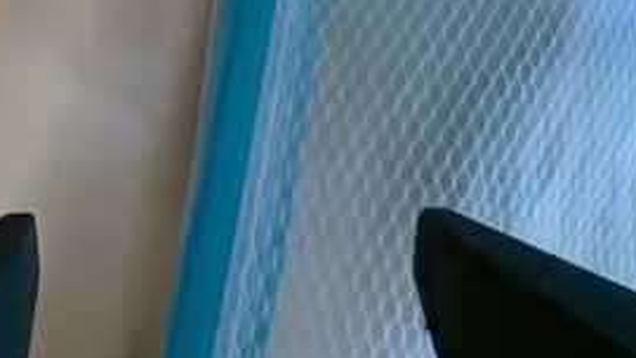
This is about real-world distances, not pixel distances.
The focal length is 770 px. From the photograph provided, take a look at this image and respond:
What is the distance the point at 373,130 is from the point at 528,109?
44 millimetres

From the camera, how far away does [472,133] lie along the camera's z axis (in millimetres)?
183

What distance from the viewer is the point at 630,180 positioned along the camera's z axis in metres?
0.212

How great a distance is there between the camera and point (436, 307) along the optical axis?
10.6cm

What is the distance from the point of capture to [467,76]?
18.4 centimetres

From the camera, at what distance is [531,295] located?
86 mm

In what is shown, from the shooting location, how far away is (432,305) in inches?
4.24

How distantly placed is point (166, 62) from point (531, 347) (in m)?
0.099

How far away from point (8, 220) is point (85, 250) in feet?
0.163

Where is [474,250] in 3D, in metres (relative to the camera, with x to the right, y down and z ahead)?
(0.018, 0.008, 0.096)

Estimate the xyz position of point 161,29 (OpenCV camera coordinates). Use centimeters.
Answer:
(-3.3, -3.2, 15.9)

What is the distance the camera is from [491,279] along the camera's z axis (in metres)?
0.093

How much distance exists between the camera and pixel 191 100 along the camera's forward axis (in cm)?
16.2

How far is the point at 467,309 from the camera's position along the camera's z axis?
9.8cm

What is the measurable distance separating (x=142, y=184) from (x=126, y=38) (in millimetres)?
30

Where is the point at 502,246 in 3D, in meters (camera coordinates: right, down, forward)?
(0.021, 0.008, 0.098)
